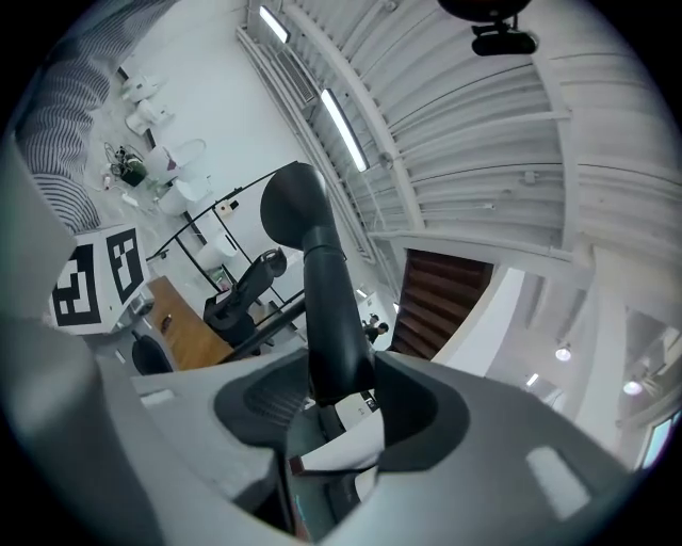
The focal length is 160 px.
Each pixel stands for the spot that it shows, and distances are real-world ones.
Let me check the distance from the point at 396,224 to the point at 223,210. A rough figure will do.

8 ft

Say the depth of the point at 248,159. A rough figure will do.

8 ft

How much larger is the depth of the point at 474,256 than that of the point at 245,304? A rough figure will do.

1 ft

how far away is the point at 223,210 from the camera in this shot
A rough figure will do.

4 ft

what is distance of the point at 404,254 to the camera
A rough figure will do.

8 ft

